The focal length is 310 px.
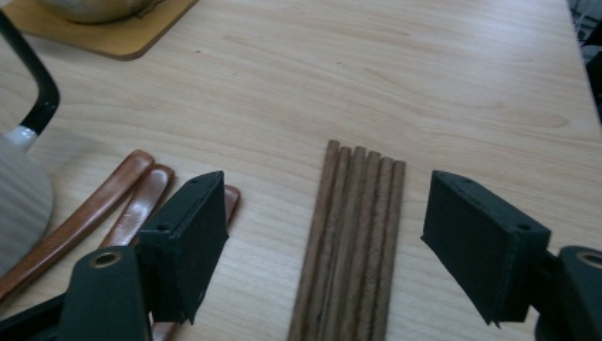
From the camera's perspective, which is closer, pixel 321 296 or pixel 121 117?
pixel 321 296

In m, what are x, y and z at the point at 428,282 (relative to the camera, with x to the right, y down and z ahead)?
(0.062, 0.054, 0.148)

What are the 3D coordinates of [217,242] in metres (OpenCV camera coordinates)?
(-0.024, 0.021, 0.089)

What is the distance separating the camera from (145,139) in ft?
0.623

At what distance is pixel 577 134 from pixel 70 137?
0.326 metres

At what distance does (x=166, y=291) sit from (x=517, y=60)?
0.958ft

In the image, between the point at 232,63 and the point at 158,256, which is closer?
the point at 158,256

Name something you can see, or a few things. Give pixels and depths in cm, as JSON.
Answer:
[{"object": "chopsticks", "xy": [355, 235], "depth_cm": 15.4}]

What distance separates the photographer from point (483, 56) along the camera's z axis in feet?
0.805

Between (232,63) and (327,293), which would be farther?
(232,63)

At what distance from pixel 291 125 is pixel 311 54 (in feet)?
0.245

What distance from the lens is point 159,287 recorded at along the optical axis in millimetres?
67

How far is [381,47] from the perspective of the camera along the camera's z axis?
0.247 m

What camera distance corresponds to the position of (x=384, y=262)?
146mm

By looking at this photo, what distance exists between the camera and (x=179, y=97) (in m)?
0.210

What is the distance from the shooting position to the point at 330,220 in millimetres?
157

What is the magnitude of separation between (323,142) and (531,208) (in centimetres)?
12.4

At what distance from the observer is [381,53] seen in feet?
0.797
